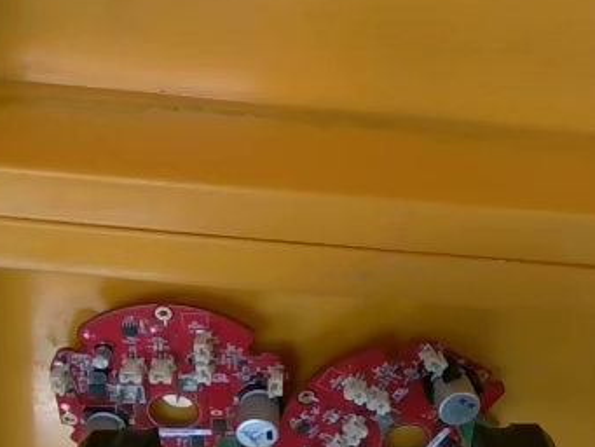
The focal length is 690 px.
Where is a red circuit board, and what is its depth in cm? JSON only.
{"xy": [145, 344], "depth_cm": 25.3}
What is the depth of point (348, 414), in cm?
26.3
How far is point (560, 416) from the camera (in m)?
0.284
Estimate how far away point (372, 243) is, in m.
0.189
